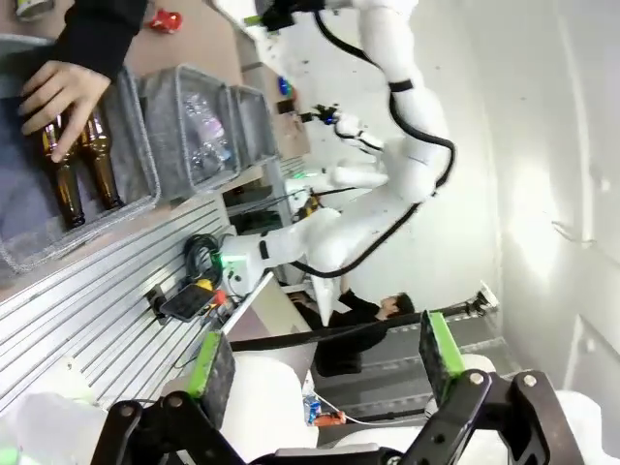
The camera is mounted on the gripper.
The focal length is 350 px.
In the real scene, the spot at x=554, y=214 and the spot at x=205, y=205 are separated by 2.50 m, point to point.
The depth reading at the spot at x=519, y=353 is 3.27 m.
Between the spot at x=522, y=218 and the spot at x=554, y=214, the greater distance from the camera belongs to the spot at x=522, y=218.
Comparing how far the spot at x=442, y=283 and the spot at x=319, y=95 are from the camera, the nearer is the spot at x=319, y=95.
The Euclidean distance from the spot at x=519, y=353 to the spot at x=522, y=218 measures 1.55 m.
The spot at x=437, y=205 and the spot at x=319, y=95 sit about 1.70 m from each other.
